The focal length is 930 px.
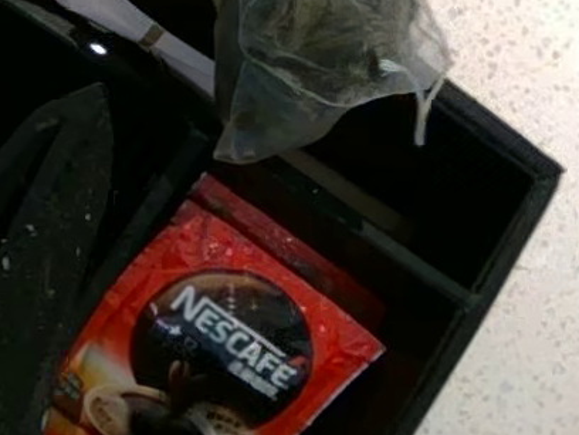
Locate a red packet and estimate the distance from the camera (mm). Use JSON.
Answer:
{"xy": [205, 370], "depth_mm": 241}

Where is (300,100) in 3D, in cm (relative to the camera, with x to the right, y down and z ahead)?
(0.2, -2.1, 16.7)

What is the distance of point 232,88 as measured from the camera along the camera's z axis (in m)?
0.17

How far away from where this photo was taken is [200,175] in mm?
220

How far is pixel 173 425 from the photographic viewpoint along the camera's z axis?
0.798 feet

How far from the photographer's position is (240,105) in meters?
0.17

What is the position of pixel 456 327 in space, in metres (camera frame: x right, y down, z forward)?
(0.042, 0.027, 0.228)

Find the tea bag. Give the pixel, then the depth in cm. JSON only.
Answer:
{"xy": [315, 22], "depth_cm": 16.6}

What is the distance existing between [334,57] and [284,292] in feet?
0.29

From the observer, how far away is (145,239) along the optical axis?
0.23m

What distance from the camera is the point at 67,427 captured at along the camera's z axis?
0.24m

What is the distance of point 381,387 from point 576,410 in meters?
0.12

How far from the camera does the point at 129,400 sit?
24.1 centimetres

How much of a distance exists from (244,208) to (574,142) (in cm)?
14.7

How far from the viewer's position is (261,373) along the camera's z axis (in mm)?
242

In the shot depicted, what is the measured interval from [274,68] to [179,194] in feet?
0.21
